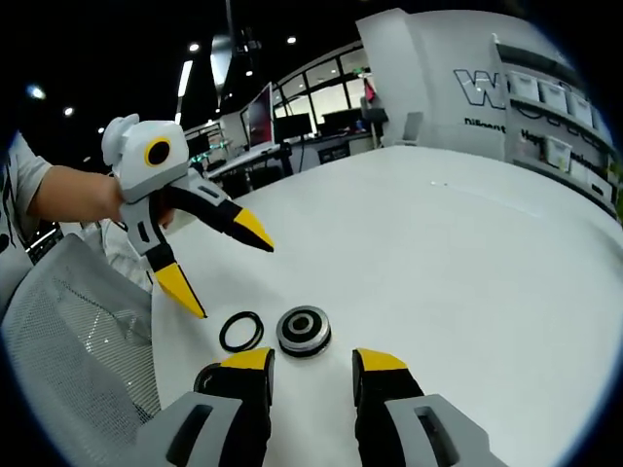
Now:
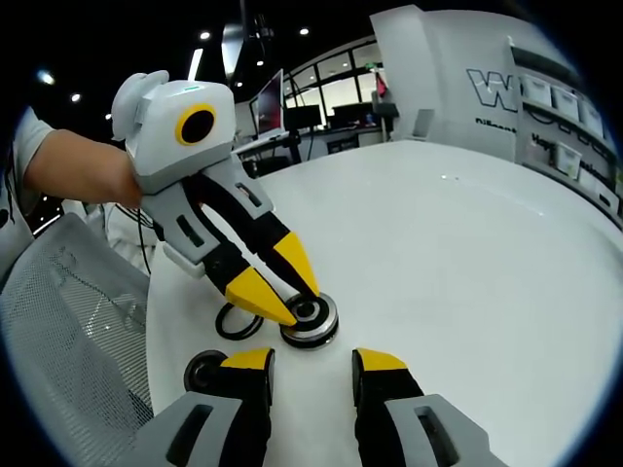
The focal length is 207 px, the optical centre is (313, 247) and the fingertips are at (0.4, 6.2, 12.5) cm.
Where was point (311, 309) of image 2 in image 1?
[305, 322]
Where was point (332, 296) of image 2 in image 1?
[324, 308]
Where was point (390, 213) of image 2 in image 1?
[381, 224]
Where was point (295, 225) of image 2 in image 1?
[288, 238]
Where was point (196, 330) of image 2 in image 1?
[201, 342]
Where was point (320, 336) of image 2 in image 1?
[315, 346]
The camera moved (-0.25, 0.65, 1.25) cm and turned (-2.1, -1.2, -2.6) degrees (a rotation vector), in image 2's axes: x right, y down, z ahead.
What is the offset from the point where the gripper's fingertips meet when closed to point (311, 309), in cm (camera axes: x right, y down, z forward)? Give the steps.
Same point in image 1: (305, 322)
Lens distortion: small
Without the rotation = (305, 322) rotated by (2.1, 1.2, 2.6) degrees = (306, 313)
Disparity in x = 306 − 311 = -5 px, too small to triangulate
Estimated depth ≈ 13.6 cm
Right of the camera = (x − centre x) × depth / focal length = (311 − 313) × 13.6 / 207 = -0.1 cm
Down from the camera = (y − centre y) × depth / focal length = (309 − 247) × 13.6 / 207 = 4.1 cm
From the fingertips = (right, down, depth) − fingertips = (-0.1, 4.1, 13.6) − (0.4, 6.2, 12.5) = (-0.5, -2.1, 1.1) cm
Would closing now pinch that exact spot? no
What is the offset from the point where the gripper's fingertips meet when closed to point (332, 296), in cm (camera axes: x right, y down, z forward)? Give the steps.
Same point in image 1: (324, 308)
Lens distortion: small
Without the rotation = (324, 308) rotated by (2.1, 1.2, 2.6) degrees = (326, 300)
Disparity in x = 326 − 332 = -6 px, too small to triangulate
Estimated depth ≈ 17.0 cm
Right of the camera = (x − centre x) × depth / focal length = (332 − 313) × 17.0 / 207 = 1.6 cm
Down from the camera = (y − centre y) × depth / focal length = (296 − 247) × 17.0 / 207 = 4.0 cm
From the fingertips = (right, down, depth) − fingertips = (1.6, 4.0, 17.0) − (0.4, 6.2, 12.5) = (1.2, -2.2, 4.5) cm
Would closing now pinch that exact spot? no
